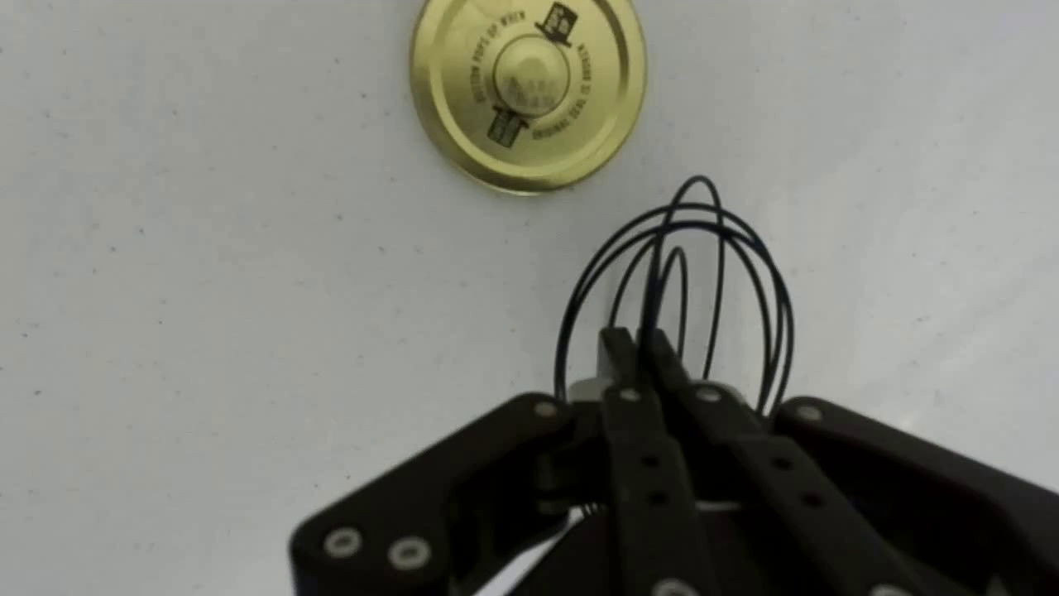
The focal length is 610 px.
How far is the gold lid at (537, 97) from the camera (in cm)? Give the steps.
Real span ≈ 6.4 cm
Opposite edges: (414, 97), (644, 97)
Span in the image = 644 - 414 = 230 px
Depth = focal length × real span / span in the image = 610 × 6.4 / 230 = 17.0 cm
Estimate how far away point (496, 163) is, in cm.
17.2
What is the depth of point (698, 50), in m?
0.182
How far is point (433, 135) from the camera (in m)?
0.169
